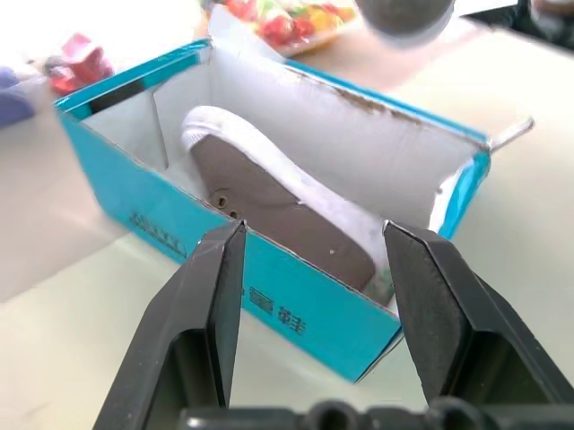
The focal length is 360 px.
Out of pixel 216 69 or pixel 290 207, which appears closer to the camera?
pixel 290 207

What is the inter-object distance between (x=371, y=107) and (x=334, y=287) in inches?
5.63

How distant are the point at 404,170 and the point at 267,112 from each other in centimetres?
11.6

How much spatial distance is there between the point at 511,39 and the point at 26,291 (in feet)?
2.369

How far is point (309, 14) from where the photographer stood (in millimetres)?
440

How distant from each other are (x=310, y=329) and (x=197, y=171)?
0.427ft

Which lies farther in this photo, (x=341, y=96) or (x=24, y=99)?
(x=24, y=99)

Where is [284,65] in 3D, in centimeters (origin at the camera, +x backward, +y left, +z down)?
(-26.0, 0.2, -11.1)

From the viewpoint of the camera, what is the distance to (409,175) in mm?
245

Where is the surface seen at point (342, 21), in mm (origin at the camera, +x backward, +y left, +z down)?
(-461, -72, -256)

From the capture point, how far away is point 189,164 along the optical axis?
9.90 inches

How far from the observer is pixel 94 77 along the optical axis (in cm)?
33.4

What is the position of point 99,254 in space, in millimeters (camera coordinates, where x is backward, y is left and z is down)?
(-245, 131, 27)

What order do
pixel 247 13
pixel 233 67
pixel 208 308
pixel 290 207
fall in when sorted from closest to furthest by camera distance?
pixel 208 308
pixel 290 207
pixel 233 67
pixel 247 13

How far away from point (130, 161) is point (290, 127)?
0.130 metres

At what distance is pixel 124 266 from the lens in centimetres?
24.0

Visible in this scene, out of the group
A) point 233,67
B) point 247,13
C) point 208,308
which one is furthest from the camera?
point 247,13

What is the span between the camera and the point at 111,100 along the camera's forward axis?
231 mm

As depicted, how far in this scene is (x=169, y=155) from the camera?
0.295m

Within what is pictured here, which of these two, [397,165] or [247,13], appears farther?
[247,13]

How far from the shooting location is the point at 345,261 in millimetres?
198

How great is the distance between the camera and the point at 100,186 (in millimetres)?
238

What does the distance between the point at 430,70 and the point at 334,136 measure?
11.61 inches
